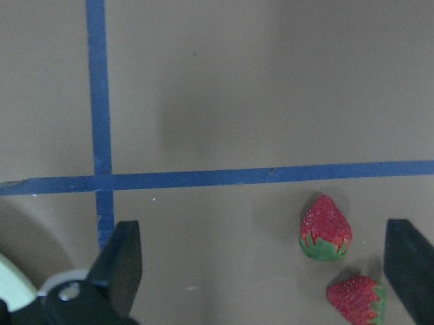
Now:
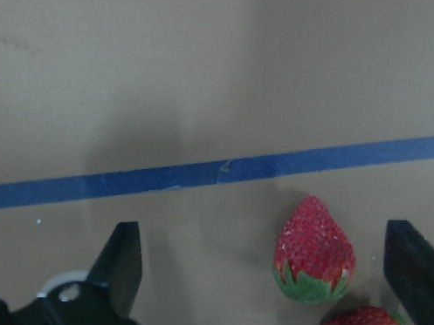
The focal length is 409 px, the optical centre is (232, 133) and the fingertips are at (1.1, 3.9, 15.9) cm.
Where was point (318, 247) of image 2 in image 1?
[329, 224]
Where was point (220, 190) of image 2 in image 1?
[267, 187]
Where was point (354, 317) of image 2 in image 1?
[350, 281]
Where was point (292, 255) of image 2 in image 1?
[313, 228]
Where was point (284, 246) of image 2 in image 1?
[308, 223]
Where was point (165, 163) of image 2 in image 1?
[235, 167]
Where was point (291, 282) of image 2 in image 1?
[312, 245]
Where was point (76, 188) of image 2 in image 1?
[180, 179]
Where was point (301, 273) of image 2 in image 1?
[319, 238]
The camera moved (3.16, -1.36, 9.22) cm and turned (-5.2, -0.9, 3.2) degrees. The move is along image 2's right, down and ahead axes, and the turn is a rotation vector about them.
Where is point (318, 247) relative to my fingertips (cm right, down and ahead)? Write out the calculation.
Same point in image 1: (329, 224)
Lens distortion: small
With the camera's turn undone = (329, 224) rotated by (5.2, 0.9, -3.2) degrees = (338, 180)
Parallax in y = 180 − 247 = -67 px
Pixels from centre = 180 − 133 = 47 px
Depth = (focal length × move down − pixels from centre × move ahead) / parallax = (409 × (-1.36) − 47 × 9.22) / (-67) = (-556.24 − 433.34) / (-67) = -989.58 / (-67) = 14.8 cm
Right of the camera = (x − centre x) × depth / focal length = (318 − 232) × 14.8 / 409 = 3.1 cm
Down from the camera = (y − centre y) × depth / focal length = (247 − 133) × 14.8 / 409 = 4.1 cm
Offset = (right, down, depth) − fingertips = (3.1, 4.1, 14.8) − (1.1, 3.9, 15.9) = (2.0, 0.2, -1.1) cm
Between the fingers? yes
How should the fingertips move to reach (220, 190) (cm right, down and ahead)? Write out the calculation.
Same point in image 1: (267, 187)
Lens distortion: small
With the camera's turn undone = (267, 187) rotated by (5.2, 0.9, -3.2) degrees = (275, 147)
Parallax in x = 275 − 220 = 55 px
Pixels from centre = 275 − 232 = 43 px
Depth = (focal length × move right − pixels from centre × move ahead) / parallax = (409 × 3.16 − 43 × 9.22) / 55 = (1292.44 − 396.46) / 55 = 895.98 / 55 = 16.3 cm
Right of the camera = (x − centre x) × depth / focal length = (220 − 232) × 16.3 / 409 = -0.5 cm
Down from the camera = (y − centre y) × depth / focal length = (190 − 133) × 16.3 / 409 = 2.3 cm
Offset = (right, down, depth) − fingertips = (-0.5, 2.3, 16.3) − (1.1, 3.9, 15.9) = (-1.6, -1.6, 0.4) cm
Between the fingers? maybe
